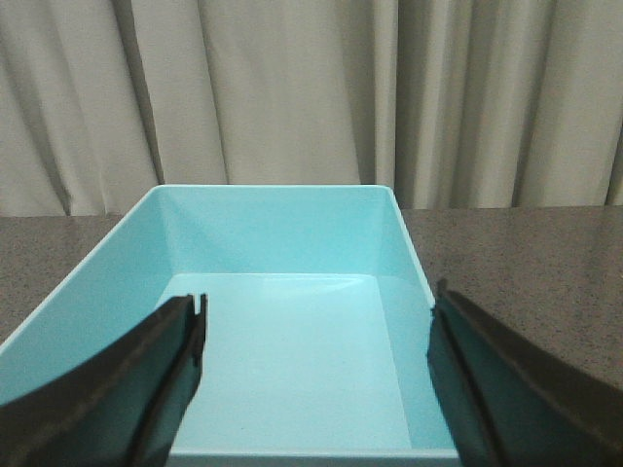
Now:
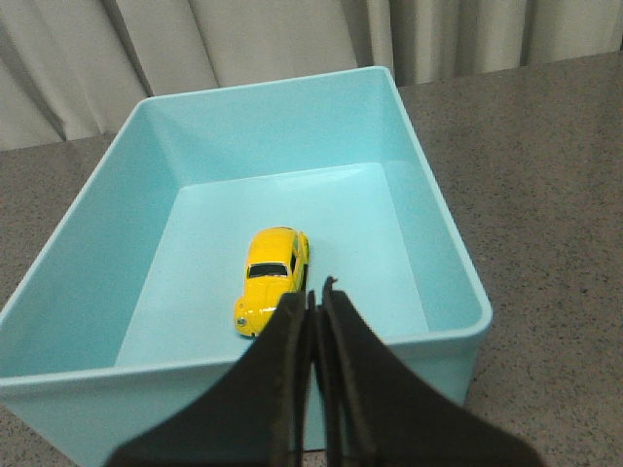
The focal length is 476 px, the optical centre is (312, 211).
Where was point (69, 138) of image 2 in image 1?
[73, 214]
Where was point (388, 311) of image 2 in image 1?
[371, 431]
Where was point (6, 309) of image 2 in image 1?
out of view
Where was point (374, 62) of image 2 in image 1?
[376, 181]
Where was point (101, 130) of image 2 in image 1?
[106, 210]
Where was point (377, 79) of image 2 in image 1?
[380, 197]
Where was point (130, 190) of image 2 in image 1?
[128, 269]
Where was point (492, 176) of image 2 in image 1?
[483, 305]
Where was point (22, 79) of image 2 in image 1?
[43, 152]
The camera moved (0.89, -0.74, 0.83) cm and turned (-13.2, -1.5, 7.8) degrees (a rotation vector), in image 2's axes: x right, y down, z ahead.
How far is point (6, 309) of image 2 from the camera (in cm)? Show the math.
Same point in image 1: out of view, so can't triangulate
Depth ≈ 24.5 cm
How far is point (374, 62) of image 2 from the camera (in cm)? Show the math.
Same point in image 1: (376, 181)
Lens distortion: small
With the camera's turn undone = (376, 181) rotated by (13.2, 1.5, -7.8) degrees = (379, 57)
Shift in x = 379 − 374 = 5 px, too small to triangulate
Depth ≈ 64.3 cm
